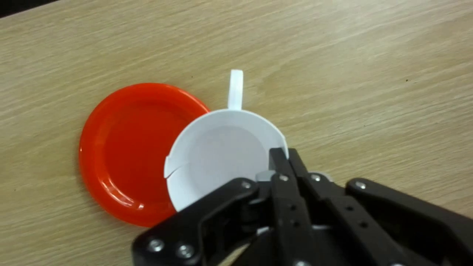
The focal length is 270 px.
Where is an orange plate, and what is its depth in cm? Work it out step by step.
Location: (121, 155)
Edges: (113, 215), (158, 83)
Size in pixels = √((158 − 113)² + (215 − 83)²) = 139 px
Real size ≈ 13.2 cm
Distance = focal length × real size ÷ size in pixels = 270 × 13.2 ÷ 139 = 25.6 cm
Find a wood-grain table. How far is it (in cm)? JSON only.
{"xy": [369, 92], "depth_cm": 27.4}
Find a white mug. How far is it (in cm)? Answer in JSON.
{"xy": [225, 155], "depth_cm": 18.4}
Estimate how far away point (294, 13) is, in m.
0.264
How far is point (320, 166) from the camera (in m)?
0.275
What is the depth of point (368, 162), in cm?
27.7
